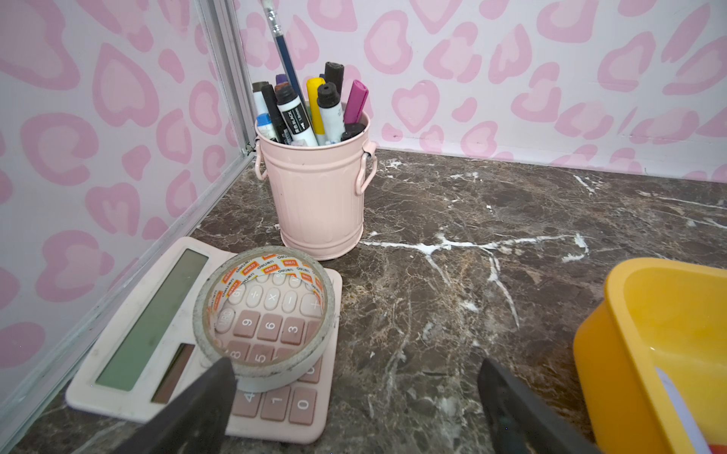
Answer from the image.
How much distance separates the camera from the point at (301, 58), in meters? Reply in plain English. The range from the camera to the point at (301, 58) is 0.398 meters.
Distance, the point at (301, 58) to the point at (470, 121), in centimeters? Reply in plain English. A string stretched from the point at (301, 58) to the point at (470, 121) would measure 28.2 centimeters.
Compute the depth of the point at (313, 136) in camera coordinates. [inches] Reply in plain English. Seen from the camera, the point at (313, 136) lies at a depth of 7.7 inches.
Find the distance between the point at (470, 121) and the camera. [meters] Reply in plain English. The depth of the point at (470, 121) is 0.408 meters.
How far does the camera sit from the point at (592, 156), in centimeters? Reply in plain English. The point at (592, 156) is at a depth of 40.7 centimeters.
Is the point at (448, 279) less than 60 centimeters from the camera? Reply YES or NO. YES
